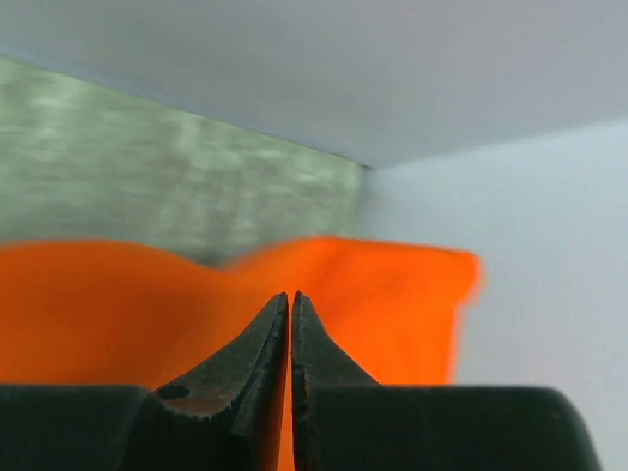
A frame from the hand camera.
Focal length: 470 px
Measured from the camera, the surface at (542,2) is 183 mm away.
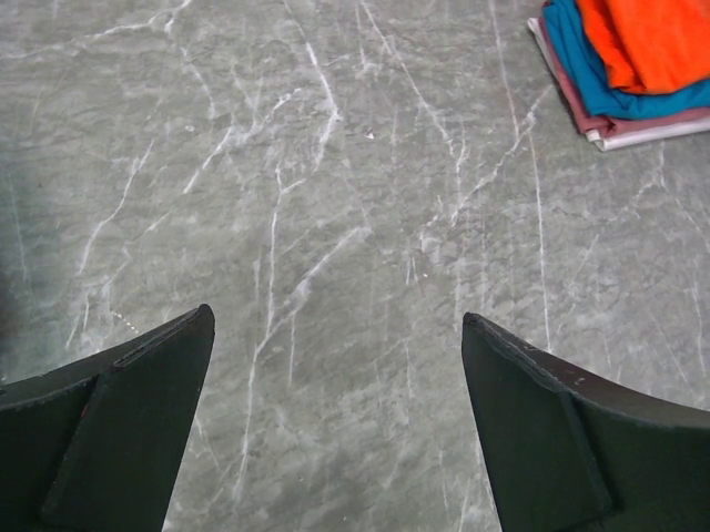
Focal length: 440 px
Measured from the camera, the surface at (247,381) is 335 mm away.
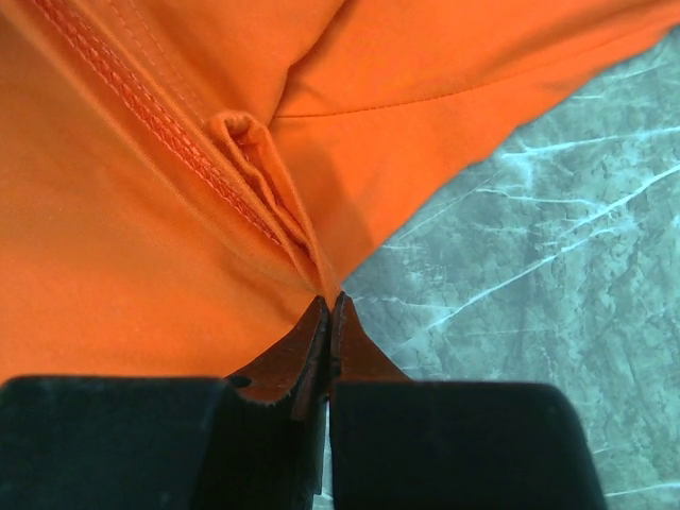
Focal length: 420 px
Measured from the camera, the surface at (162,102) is 141 mm away.
